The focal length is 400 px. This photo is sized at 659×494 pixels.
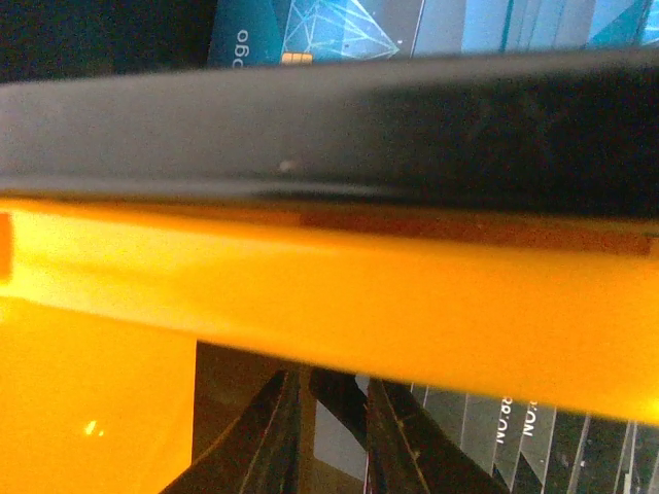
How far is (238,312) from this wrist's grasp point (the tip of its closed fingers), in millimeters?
51

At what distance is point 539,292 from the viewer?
0.04m

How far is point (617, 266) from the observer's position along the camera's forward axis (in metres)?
0.04

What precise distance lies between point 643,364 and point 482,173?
1.04 inches

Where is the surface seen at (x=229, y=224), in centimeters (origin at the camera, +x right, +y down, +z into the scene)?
(-1.3, -0.3, 5.2)

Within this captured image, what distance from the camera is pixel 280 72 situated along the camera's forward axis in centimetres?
4.1

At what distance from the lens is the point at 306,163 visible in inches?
1.60

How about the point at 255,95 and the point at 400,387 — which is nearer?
the point at 255,95

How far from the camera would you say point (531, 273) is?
0.139 feet

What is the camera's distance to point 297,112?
0.04m

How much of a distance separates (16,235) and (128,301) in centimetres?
2.1

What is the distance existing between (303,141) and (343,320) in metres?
0.02

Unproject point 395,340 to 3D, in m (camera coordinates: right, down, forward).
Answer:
(0.008, 0.011, 0.048)

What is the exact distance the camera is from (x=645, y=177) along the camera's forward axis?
0.110 ft

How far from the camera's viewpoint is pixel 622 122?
33 mm

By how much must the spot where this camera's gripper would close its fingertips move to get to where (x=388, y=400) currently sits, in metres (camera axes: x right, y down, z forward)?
(0.010, -0.006, -0.019)

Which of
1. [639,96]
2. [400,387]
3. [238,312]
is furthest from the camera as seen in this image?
[400,387]

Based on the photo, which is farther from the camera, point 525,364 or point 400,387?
point 400,387

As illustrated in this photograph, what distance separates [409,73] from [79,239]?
0.05m

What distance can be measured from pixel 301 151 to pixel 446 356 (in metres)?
0.03

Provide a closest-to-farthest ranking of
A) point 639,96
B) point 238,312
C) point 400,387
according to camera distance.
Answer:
1. point 639,96
2. point 238,312
3. point 400,387

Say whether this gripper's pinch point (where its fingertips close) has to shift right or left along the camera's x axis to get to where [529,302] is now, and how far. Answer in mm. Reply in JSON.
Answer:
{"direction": "right", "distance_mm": 20}

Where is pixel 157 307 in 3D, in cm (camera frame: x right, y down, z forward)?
(-2.4, 0.8, 5.7)

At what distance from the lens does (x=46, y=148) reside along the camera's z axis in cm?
5.2

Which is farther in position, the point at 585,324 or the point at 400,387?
the point at 400,387
